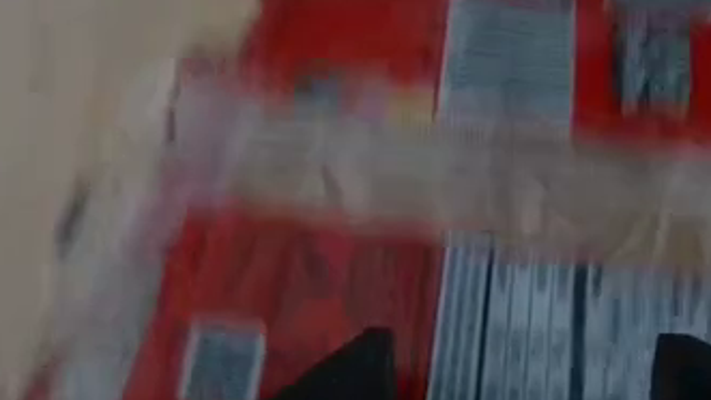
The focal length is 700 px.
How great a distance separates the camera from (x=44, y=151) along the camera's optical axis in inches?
6.68

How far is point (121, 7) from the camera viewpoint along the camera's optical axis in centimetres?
18.9

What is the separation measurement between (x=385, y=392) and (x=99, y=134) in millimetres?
107

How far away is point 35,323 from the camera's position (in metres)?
0.150

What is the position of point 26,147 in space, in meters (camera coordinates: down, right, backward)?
(-0.011, -0.072, -0.170)

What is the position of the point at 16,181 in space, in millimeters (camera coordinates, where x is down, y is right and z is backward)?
(-4, -73, -166)

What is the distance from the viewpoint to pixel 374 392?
3.42 inches

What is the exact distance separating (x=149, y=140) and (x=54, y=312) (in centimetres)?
4.3

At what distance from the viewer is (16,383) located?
144 millimetres

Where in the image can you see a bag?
(520, 358)

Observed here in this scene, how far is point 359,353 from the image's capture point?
95mm

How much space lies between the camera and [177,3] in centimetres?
18.8

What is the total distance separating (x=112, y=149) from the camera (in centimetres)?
16.9

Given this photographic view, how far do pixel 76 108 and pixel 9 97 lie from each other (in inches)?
0.62
